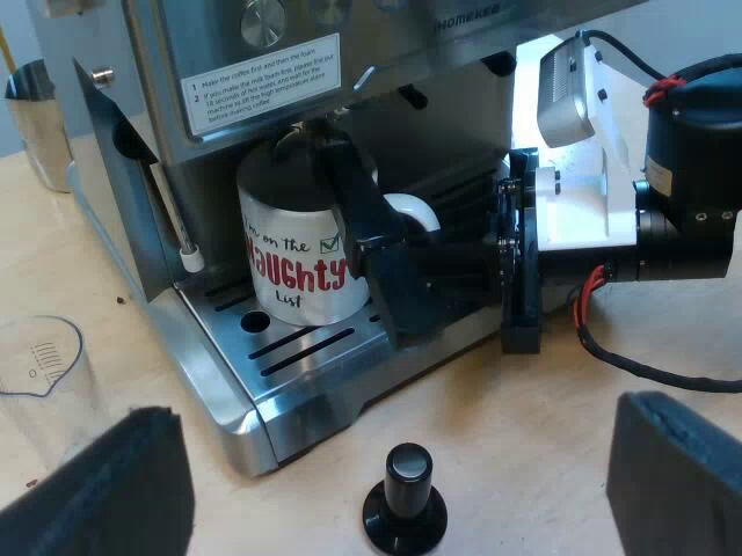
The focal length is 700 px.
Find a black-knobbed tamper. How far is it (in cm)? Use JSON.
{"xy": [405, 497], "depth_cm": 37.3}
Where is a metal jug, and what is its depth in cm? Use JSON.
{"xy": [42, 121], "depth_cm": 56.4}
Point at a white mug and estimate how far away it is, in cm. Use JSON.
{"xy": [295, 250], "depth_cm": 40.1}
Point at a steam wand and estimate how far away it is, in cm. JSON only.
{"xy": [179, 220], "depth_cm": 41.9}
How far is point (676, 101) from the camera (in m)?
0.34
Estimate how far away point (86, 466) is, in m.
0.09
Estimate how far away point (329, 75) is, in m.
0.30
